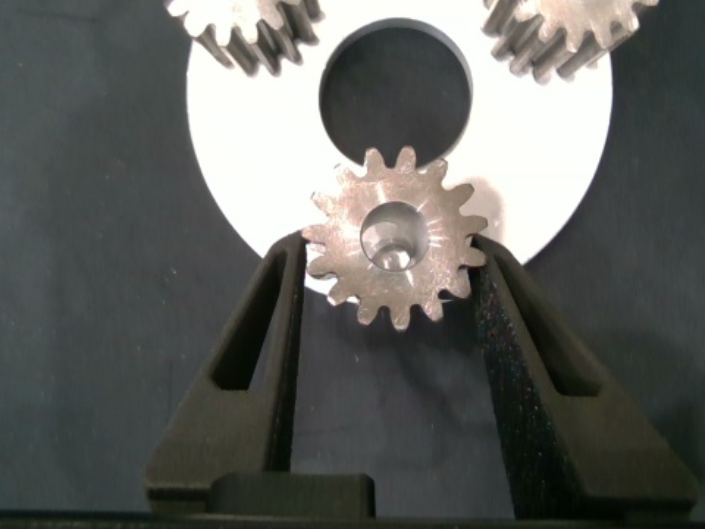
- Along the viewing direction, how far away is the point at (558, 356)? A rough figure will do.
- 9 centimetres.
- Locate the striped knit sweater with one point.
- This image doesn't seem to have a striped knit sweater in it.
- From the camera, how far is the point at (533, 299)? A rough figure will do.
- That's 10 centimetres.
